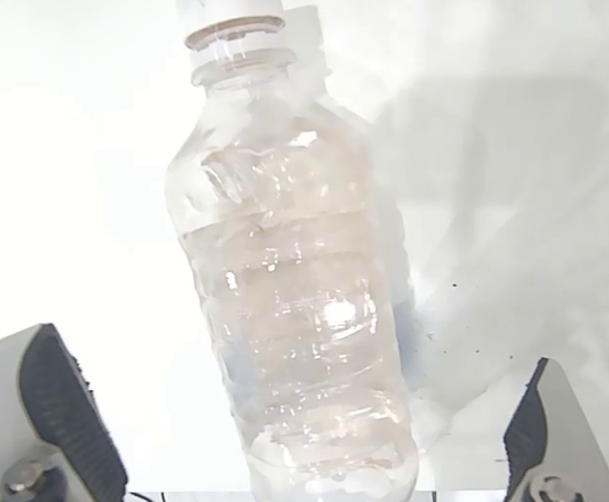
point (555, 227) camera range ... 17.3 cm
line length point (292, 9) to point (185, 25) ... 3.9 cm
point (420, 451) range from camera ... 20.4 cm
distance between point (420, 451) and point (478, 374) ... 4.7 cm
